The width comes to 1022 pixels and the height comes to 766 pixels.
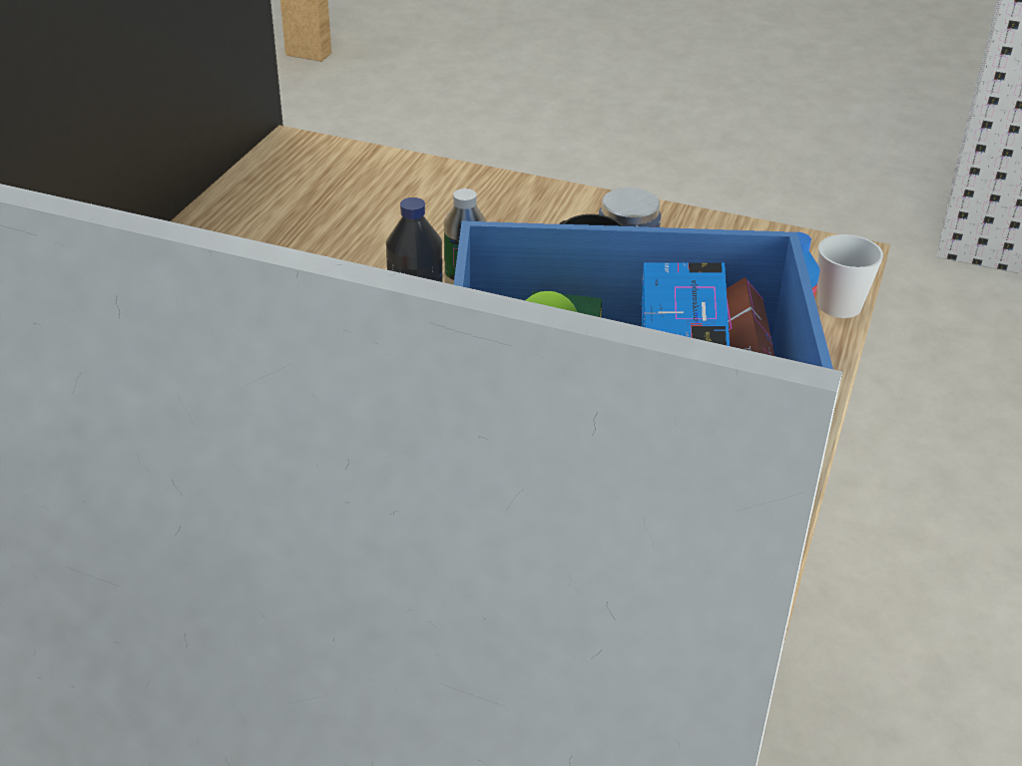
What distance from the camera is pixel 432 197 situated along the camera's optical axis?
1.94 m

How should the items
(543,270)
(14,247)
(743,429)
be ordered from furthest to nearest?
(543,270)
(14,247)
(743,429)

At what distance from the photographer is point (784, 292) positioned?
156.4 centimetres

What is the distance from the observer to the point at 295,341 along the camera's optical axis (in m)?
0.85

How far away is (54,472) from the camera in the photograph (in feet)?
3.35

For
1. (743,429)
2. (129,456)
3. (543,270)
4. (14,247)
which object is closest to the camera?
(743,429)

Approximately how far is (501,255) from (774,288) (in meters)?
0.34

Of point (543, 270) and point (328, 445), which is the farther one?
point (543, 270)

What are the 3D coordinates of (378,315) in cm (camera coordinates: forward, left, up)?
(80.8, 8.2, 4.2)

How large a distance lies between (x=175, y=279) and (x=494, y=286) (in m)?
0.78

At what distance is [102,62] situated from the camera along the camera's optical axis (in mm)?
1644

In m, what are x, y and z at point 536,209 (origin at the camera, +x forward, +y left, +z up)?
(1.920, -0.037, 0.254)

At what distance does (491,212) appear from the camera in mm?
1911

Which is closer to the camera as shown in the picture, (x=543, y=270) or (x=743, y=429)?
(x=743, y=429)

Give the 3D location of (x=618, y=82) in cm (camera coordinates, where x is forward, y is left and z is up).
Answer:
(382.9, -31.4, 88.2)

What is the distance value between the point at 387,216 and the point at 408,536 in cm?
104.5

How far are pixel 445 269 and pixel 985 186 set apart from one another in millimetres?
1696

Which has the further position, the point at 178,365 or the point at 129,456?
the point at 129,456

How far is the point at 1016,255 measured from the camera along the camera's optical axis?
302.0 cm

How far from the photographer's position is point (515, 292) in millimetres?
1611

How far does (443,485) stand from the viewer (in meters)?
0.88

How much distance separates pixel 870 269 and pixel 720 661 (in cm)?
90.4

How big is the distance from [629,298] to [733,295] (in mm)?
136
